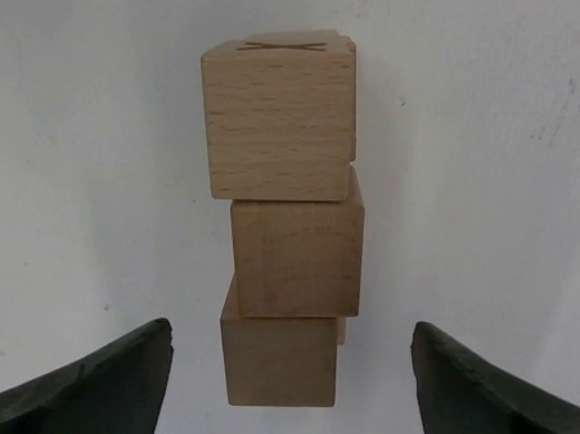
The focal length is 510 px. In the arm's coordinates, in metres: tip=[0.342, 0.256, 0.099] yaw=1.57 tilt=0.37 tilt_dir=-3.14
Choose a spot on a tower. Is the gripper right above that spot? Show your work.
Tower: pixel (283, 220)
Going straight down, the gripper lands at: (290, 330)
Error right in the picture ≈ 0.000 m
Error up in the picture ≈ 0.043 m
Picture right, in the arm's axes = (cos(yaw), sin(yaw)) = (cos(1.57), sin(1.57)) = (0.001, 1.000)
Picture up, in the arm's axes = (-sin(yaw), cos(yaw)) = (-1.000, 0.001)
Move = error right × picture right + error up × picture up = 0.000 × (0.001, 1.000) + 0.043 × (-1.000, 0.001) = (-0.043, 0.000) m
New position = tip + move = (0.342, 0.256) + (-0.043, 0.000) = (0.299, 0.256) m
Distance to move = √((-0.043)² + 0.000²) = 0.043 m
Lined up (within 0.02 m)? 0.043 ≥ 0.02, so no
